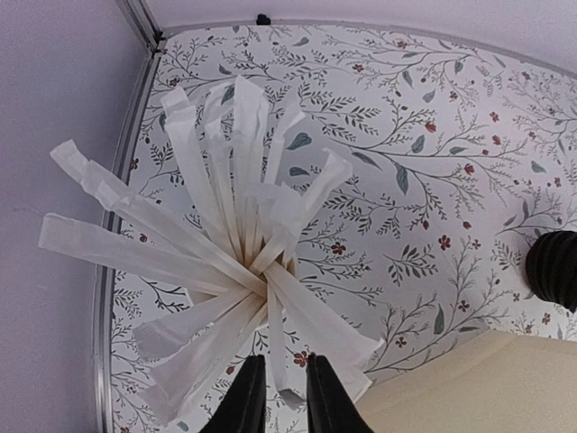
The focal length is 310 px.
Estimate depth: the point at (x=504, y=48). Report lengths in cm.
39.2 centimeters
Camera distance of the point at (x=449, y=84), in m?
0.375 meters
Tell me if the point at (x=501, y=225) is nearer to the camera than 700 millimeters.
yes
